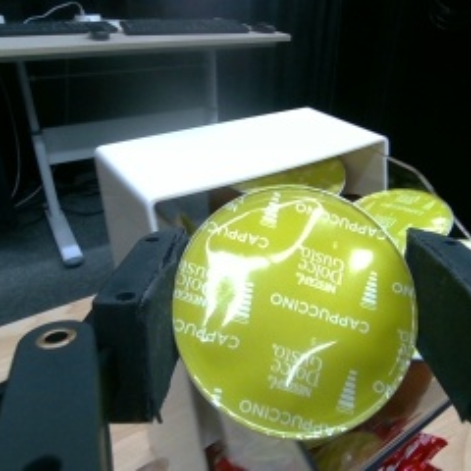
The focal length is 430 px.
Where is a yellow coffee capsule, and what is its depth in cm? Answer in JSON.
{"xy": [295, 318], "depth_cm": 8.6}
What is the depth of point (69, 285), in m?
1.380
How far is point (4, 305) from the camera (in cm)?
129.0
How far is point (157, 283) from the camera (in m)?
0.077
